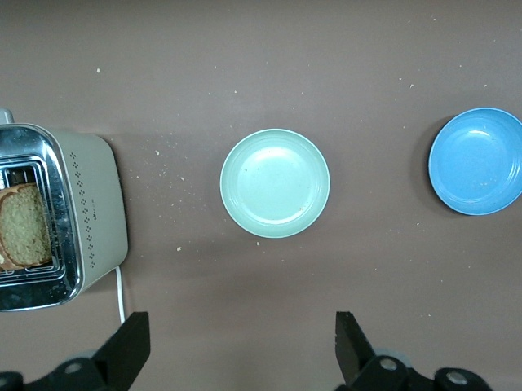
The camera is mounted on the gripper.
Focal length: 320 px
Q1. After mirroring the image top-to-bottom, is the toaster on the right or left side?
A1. Left

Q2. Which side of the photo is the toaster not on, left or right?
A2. Right

